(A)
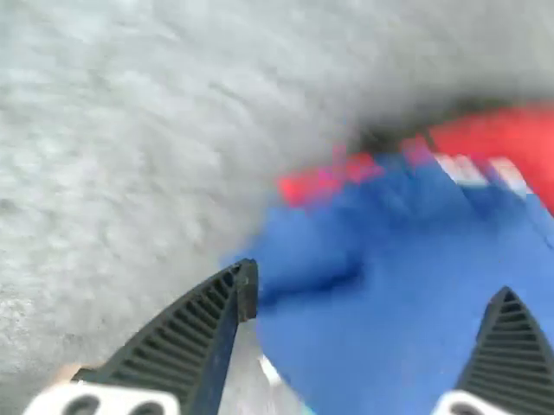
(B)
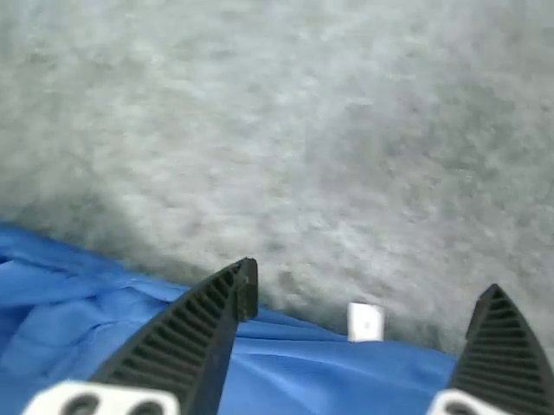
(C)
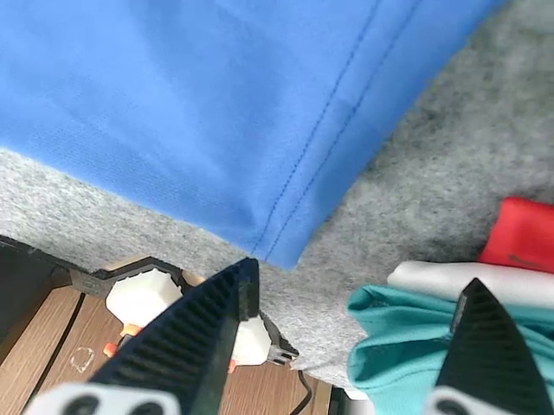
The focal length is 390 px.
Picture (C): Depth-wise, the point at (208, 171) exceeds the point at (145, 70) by 27 mm.
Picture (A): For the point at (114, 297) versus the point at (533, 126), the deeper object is the point at (114, 297).
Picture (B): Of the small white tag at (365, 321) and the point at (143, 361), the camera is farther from the small white tag at (365, 321).
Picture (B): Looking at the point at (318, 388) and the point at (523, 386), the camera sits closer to the point at (523, 386).
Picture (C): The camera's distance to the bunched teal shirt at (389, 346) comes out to 129 mm.
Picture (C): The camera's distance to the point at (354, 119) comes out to 114 mm.
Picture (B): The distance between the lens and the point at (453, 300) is 185 mm.
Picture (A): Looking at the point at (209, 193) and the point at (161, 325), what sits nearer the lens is the point at (161, 325).
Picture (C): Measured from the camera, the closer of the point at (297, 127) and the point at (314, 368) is the point at (297, 127).
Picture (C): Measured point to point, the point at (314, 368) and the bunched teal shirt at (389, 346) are 182 mm apart.
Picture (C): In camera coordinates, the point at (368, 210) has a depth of 148 mm.
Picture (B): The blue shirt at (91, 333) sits 173 mm from the camera.
